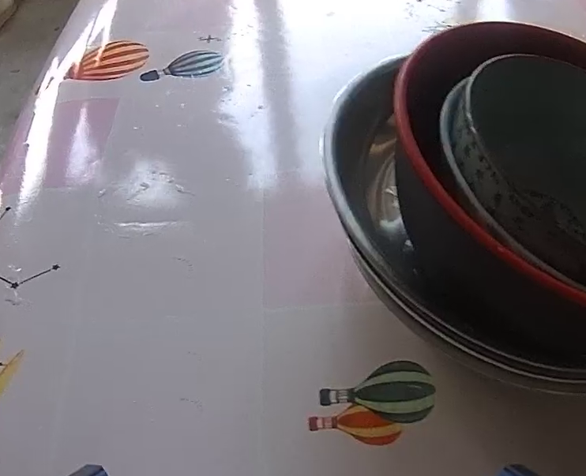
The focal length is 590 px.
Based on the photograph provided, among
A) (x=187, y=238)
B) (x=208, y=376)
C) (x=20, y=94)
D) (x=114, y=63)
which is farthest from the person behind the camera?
(x=20, y=94)

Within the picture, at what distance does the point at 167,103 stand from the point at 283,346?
222 millimetres

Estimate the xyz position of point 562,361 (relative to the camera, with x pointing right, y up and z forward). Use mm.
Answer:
(104, -45, 206)

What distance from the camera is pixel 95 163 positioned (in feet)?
1.23

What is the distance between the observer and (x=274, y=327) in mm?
280

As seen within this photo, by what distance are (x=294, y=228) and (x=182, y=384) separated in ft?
0.35

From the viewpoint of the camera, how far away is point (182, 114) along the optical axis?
40.3 centimetres

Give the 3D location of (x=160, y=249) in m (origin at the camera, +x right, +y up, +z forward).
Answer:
(-0.072, -0.005, 0.318)

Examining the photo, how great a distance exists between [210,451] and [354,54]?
324 mm

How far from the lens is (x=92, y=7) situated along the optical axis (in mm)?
548

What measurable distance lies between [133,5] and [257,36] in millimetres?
154

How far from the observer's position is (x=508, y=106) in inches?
9.39

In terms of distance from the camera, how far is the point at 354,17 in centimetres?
49.0

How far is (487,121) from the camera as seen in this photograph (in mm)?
228

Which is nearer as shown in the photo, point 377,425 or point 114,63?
point 377,425

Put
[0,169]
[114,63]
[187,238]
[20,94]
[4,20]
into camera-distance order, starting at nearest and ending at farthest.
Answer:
[187,238] < [0,169] < [114,63] < [20,94] < [4,20]

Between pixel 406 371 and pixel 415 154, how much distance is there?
10.9 centimetres

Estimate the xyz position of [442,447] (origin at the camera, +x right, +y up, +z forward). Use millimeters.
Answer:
(64, -88, 234)

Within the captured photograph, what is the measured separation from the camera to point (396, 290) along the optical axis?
0.23 metres

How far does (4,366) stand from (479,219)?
23.7 cm

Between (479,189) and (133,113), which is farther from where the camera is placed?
(133,113)

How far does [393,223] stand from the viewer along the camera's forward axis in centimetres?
25.9

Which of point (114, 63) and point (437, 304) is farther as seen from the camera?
point (114, 63)
